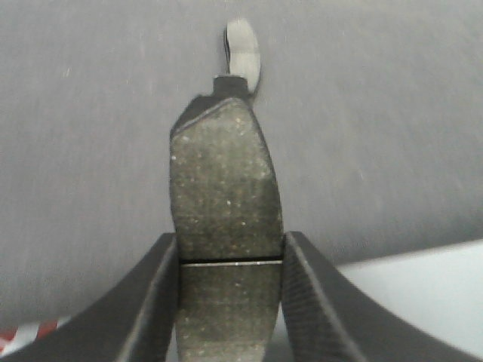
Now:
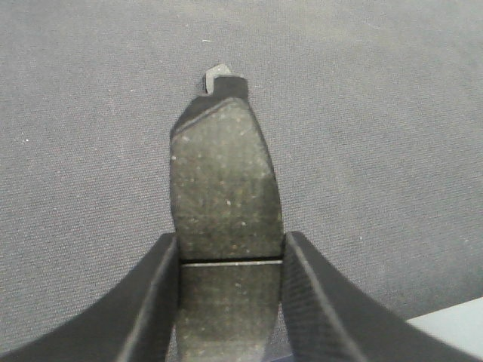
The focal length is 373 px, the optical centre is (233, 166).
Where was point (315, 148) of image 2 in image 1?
[324, 97]
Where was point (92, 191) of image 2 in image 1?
[123, 118]
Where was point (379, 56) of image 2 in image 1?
[389, 22]
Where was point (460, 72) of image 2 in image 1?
[464, 41]
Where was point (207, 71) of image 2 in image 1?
[228, 24]
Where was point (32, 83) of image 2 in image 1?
[71, 25]
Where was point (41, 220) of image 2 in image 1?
[79, 138]
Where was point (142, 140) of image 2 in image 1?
[168, 79]
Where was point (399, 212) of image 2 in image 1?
[398, 155]
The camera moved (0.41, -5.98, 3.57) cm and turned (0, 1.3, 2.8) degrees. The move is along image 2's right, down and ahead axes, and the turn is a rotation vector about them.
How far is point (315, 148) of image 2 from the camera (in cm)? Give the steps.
Same point in image 1: (324, 97)
Lens distortion: small
With the camera's turn undone = (324, 97) rotated by (0, -1.3, -2.8) degrees = (312, 93)
Shift in y = 93 - 148 = -55 px
Pixels from centre = 93 - 166 = -73 px
Depth = (focal length × move down - pixels from centre × move ahead) / shift = (373 × (-5.98) - (-73) × 3.57) / (-55) = (-2230.54 - (-260.61)) / (-55) = -1969.93 / (-55) = 35.8 cm
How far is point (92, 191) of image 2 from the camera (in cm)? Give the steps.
Same point in image 1: (123, 118)
Lens distortion: small
With the camera's turn undone = (123, 118) rotated by (0, -1.3, -2.8) degrees = (112, 123)
Shift in y = 123 - 191 = -68 px
Pixels from centre = 123 - 166 = -43 px
Depth = (focal length × move down - pixels from centre × move ahead) / shift = (373 × (-5.98) - (-43) × 3.57) / (-68) = (-2230.54 - (-153.51)) / (-68) = -2077.03 / (-68) = 30.5 cm
